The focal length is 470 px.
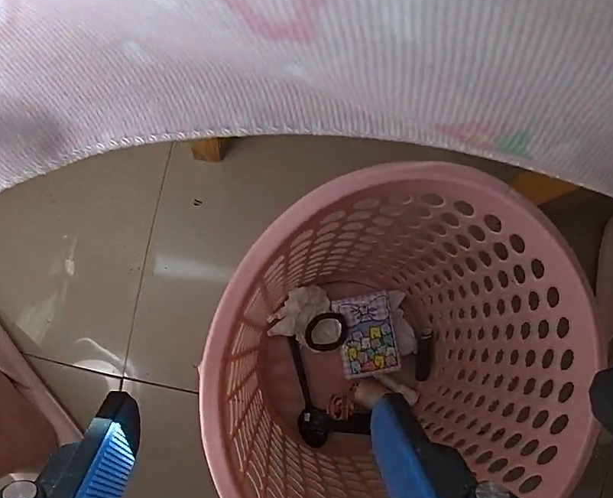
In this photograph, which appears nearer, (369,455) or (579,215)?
(369,455)

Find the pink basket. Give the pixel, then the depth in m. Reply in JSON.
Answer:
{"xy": [574, 304], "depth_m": 0.260}

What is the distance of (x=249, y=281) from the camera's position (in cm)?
22.1

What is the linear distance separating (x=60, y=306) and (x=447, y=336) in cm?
37.1

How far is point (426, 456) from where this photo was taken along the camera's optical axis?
85 millimetres

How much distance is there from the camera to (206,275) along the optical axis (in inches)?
17.11

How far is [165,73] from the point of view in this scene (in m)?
0.098

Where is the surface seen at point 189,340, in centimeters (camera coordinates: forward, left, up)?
(42.5, 10.9, -8.5)

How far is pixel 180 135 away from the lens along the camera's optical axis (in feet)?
0.431

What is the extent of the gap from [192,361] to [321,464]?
15.4 cm

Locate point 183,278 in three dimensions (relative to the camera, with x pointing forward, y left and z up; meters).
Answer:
(0.431, 0.115, -0.028)

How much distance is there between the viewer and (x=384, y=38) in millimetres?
73

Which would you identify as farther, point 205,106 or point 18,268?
point 18,268

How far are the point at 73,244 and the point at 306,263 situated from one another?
238mm

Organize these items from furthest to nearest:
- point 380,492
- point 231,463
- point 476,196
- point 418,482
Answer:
point 380,492, point 476,196, point 231,463, point 418,482

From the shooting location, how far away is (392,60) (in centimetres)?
7.9

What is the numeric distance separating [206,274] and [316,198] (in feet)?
0.753

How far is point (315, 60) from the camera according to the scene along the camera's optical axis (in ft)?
0.274
